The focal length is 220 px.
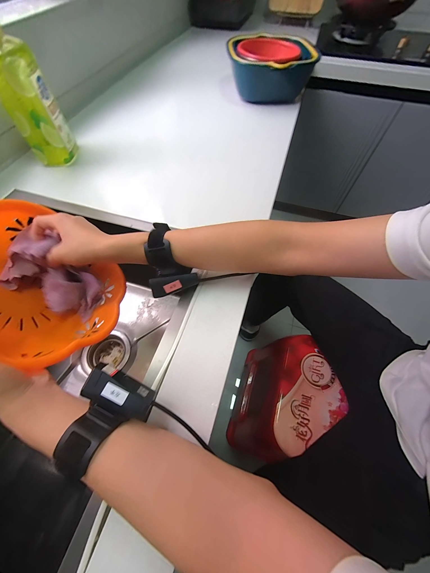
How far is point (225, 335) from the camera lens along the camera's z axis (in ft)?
1.008

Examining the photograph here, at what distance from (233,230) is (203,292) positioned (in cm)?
11.1

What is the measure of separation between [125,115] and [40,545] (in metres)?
1.363

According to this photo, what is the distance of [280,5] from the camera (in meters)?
1.093

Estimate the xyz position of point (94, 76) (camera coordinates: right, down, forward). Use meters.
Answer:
(-0.536, -0.932, 0.980)

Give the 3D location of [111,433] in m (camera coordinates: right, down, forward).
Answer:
(-0.101, 0.142, 0.214)

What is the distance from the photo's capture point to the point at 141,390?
0.234 m

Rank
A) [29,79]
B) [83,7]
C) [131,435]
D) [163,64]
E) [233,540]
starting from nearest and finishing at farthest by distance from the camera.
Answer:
[233,540] → [131,435] → [29,79] → [83,7] → [163,64]

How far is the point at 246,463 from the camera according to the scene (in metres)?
0.762

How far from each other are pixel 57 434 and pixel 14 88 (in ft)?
1.757

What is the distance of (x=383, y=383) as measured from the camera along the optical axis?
401 millimetres

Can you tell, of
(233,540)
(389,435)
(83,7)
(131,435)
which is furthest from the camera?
(83,7)

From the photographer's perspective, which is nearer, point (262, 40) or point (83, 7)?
point (262, 40)

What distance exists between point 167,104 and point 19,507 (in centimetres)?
134.0

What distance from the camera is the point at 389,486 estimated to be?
1.326 feet

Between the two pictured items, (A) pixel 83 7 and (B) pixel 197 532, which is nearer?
(B) pixel 197 532

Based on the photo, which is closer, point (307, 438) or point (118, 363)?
point (307, 438)

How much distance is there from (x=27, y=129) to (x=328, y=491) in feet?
2.946

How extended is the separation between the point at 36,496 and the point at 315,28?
2.005m

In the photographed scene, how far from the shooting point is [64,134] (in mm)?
469

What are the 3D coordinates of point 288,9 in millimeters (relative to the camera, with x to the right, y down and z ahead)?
(362, -1372, 1095)

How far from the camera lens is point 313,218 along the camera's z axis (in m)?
1.436

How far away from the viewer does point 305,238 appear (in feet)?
0.826
